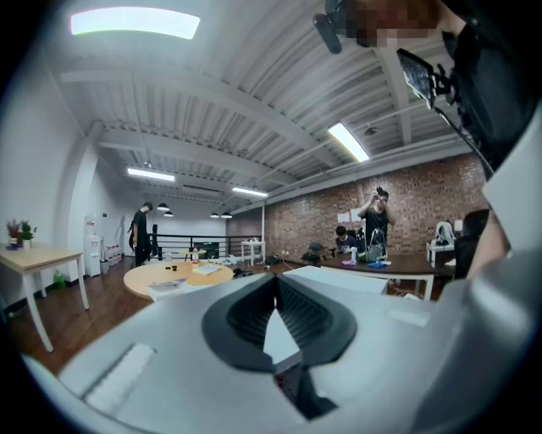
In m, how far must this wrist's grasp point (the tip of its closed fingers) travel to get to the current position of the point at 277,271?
3.449

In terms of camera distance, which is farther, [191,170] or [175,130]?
[191,170]

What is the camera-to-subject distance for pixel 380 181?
229.6cm

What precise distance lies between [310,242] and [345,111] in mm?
3164

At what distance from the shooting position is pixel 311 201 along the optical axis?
3.693 meters

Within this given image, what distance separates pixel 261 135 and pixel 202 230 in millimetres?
3856

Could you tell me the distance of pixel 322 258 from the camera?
10.505 feet

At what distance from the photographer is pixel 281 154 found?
280.3 centimetres

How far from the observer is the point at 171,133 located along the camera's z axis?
1.795 metres

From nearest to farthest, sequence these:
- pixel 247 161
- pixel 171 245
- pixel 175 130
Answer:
pixel 175 130
pixel 247 161
pixel 171 245

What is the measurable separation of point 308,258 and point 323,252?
463 millimetres

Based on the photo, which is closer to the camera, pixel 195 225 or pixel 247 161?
pixel 247 161

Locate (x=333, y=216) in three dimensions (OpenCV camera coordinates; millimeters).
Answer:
(1562, 126, 3114)

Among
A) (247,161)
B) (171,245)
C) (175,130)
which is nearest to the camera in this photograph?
(175,130)

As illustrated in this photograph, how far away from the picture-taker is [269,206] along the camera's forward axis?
5219 mm

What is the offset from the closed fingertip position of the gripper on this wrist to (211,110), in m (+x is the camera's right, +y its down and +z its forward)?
(-0.923, -1.568, 1.407)

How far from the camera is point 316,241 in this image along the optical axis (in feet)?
11.214

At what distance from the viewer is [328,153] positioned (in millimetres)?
2496

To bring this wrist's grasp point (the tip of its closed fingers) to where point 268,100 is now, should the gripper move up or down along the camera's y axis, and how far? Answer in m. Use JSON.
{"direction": "up", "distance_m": 1.581}

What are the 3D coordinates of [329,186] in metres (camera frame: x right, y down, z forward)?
(1.520, -0.667, 3.255)

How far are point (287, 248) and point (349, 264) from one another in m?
3.135

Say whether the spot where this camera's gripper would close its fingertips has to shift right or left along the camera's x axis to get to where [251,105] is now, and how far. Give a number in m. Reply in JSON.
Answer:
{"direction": "left", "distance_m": 0.268}

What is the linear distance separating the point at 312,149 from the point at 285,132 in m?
0.555

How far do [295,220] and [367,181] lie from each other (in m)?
2.357

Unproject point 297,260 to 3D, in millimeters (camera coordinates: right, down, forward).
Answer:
(787, 1532, 3816)

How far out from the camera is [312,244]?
337.2 cm

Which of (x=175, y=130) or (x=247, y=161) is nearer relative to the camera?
(x=175, y=130)
